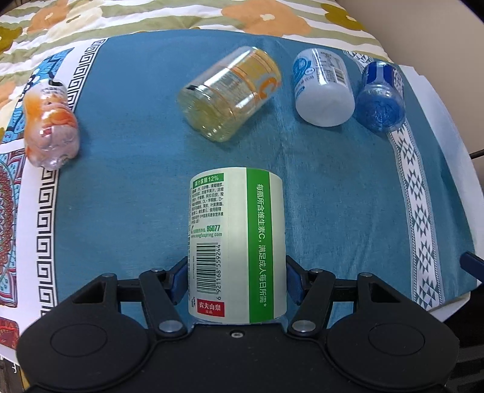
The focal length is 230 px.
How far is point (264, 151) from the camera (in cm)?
21.3
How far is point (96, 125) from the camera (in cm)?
19.4
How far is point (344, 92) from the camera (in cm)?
17.6
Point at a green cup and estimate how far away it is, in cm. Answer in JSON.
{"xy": [237, 242], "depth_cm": 11.1}
